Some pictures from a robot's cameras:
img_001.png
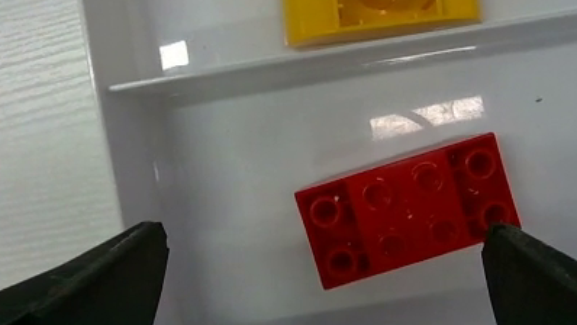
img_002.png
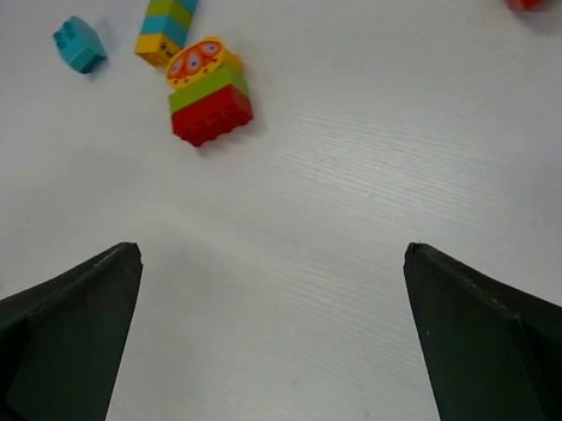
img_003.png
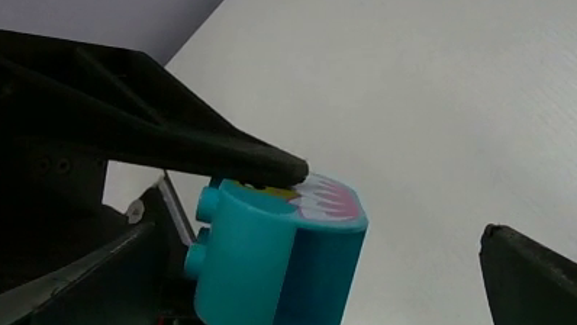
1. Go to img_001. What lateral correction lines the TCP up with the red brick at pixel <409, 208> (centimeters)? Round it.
right: 3 cm
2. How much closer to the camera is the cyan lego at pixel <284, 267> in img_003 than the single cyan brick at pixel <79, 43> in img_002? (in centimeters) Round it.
36 cm
